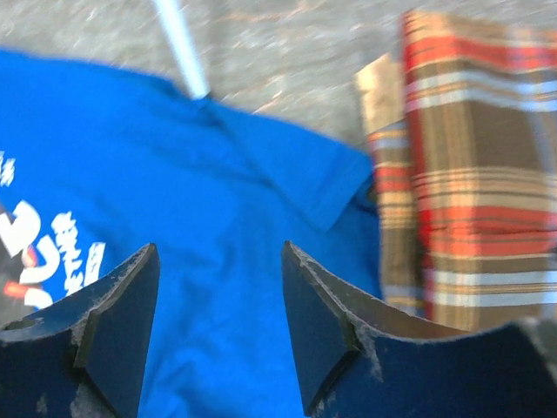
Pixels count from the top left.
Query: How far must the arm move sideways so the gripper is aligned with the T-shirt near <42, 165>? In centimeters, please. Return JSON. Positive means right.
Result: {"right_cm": -14.2}
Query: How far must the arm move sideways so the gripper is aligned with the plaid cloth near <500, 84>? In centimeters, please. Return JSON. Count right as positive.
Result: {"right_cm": 18.0}
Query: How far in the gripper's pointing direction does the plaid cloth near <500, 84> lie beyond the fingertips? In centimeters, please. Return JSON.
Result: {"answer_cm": 13.3}
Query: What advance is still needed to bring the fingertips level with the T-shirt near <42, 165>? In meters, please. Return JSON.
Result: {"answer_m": 0.134}
